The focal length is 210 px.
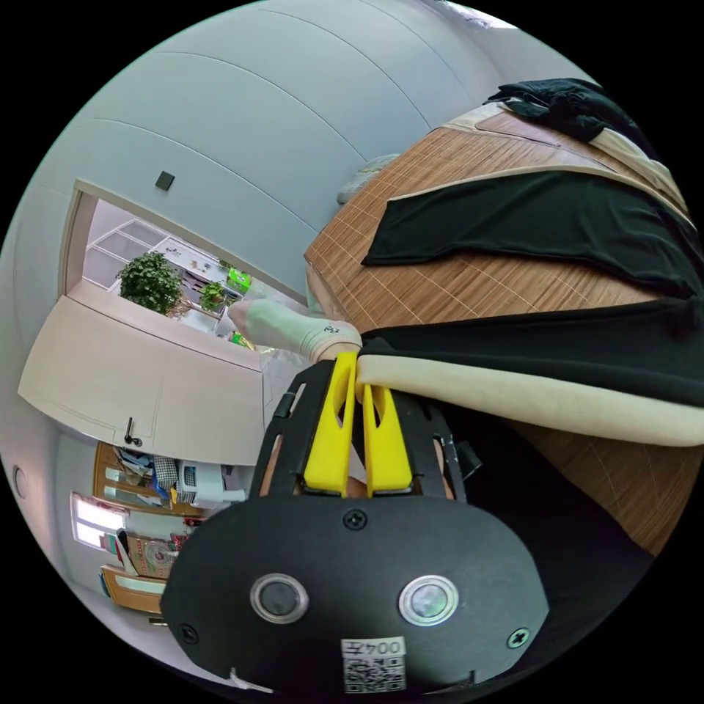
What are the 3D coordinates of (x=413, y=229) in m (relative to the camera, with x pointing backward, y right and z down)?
(-0.438, 0.143, -0.313)

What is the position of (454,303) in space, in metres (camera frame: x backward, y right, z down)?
(-0.332, 0.173, -0.096)

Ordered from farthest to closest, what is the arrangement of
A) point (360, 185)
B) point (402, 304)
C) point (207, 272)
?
point (207, 272)
point (360, 185)
point (402, 304)

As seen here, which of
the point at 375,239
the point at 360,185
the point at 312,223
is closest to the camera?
the point at 375,239

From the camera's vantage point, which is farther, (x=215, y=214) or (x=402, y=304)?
(x=215, y=214)

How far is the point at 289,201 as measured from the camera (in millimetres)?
1052

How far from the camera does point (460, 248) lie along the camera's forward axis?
0.343m

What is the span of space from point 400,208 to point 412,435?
62.3 centimetres

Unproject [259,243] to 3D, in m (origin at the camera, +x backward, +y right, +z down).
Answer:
(-1.182, -0.645, -0.769)

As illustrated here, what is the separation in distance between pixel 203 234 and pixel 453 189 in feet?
4.565

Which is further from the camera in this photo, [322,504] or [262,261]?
[262,261]

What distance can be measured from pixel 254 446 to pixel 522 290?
76.70 inches

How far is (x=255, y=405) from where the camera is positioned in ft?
5.935

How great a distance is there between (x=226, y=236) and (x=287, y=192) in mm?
484

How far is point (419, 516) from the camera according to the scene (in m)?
0.045

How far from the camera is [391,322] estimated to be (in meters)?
0.407

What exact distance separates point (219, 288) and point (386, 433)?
11.161ft

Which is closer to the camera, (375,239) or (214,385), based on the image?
(375,239)

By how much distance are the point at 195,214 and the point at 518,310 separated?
5.192 feet

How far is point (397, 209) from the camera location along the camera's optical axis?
49.3 cm

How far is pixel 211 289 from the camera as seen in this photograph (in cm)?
248.1

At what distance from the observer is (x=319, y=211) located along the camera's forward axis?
3.851 feet

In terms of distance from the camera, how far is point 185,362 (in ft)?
4.710
